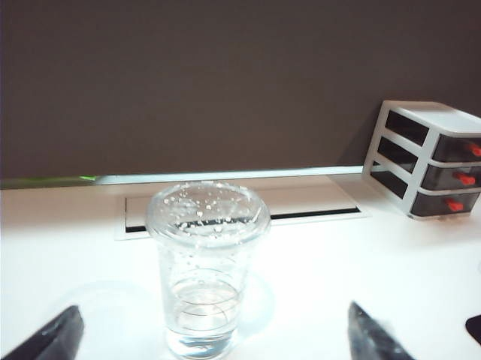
Input: Which way is the cup from the gripper, left or right?
(A) right
(B) left
Output: (B)
Input: Along the direction of approach, how far does the cup lie ahead of the tips?
(A) 251 millimeters
(B) 118 millimeters
Output: (B)
